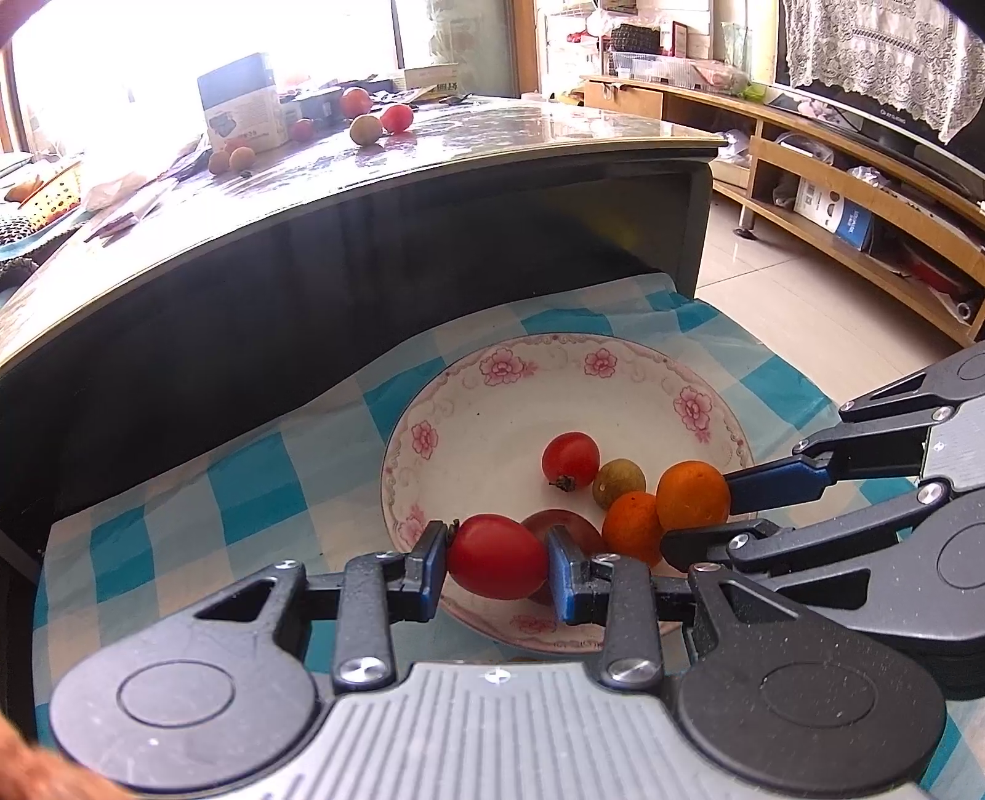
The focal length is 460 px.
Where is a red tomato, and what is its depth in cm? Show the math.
Position in the image: (497, 559)
Opposite edges: (481, 596), (517, 523)
Size in the image = sqrt((517 - 481)**2 + (596 - 523)**2) = 81 px
True size ~ 2.6 cm
Distance = focal length * true size / size in the image = 460 * 2.6 / 81 = 14.8 cm
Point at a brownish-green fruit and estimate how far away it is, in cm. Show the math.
Position in the image: (620, 476)
Opposite edges: (592, 493), (641, 469)
Size in the image = sqrt((641 - 592)**2 + (493 - 469)**2) = 55 px
True size ~ 2.6 cm
Distance = focal length * true size / size in the image = 460 * 2.6 / 55 = 21.7 cm
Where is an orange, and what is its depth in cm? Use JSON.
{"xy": [692, 490], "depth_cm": 16.3}
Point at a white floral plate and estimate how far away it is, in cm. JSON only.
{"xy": [466, 445], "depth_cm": 25.0}
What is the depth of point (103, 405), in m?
0.193
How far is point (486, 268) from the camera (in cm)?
27.5
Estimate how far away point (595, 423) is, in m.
0.257
